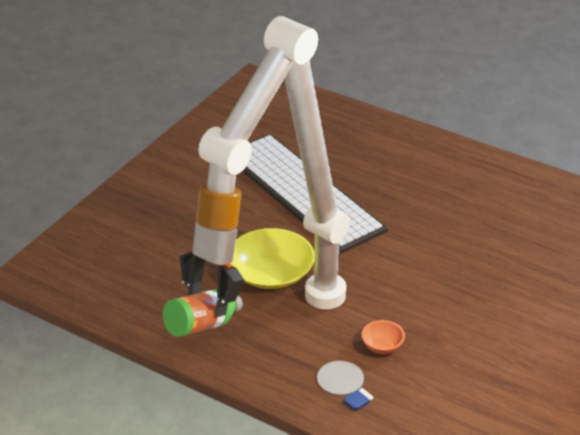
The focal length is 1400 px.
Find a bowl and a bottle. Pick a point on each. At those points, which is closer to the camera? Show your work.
Bowl: pixel (382, 336), depth ≈ 274.3 cm
Bottle: pixel (196, 313), depth ≈ 244.5 cm
Compare the depths: 244.5 < 274.3
Closer: bottle
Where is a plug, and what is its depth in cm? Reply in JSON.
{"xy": [358, 399], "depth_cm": 260.3}
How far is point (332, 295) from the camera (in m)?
2.79
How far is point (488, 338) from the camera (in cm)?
274.6
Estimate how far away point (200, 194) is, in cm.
242.4
